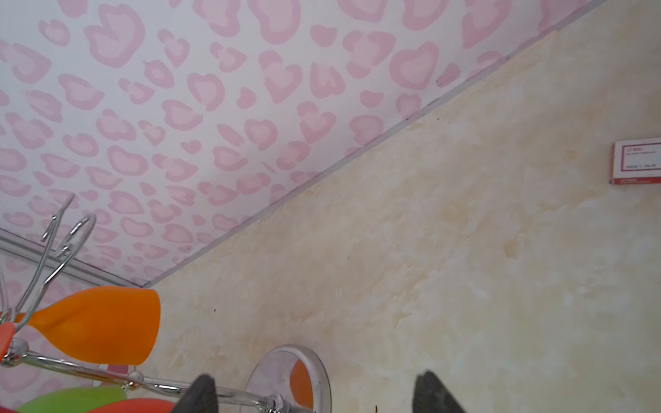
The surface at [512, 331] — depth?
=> 33.9 cm
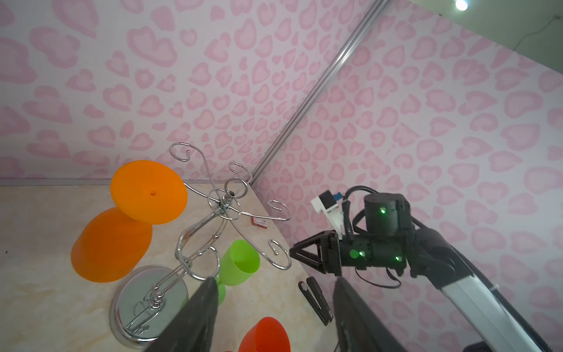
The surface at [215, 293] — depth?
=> 8.8 cm
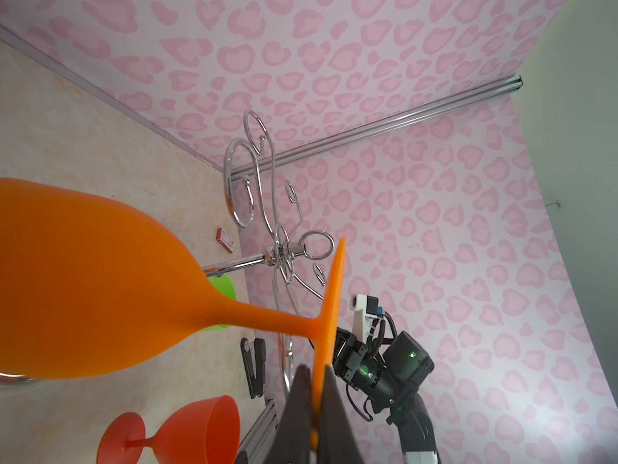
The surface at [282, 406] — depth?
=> 84.3 cm
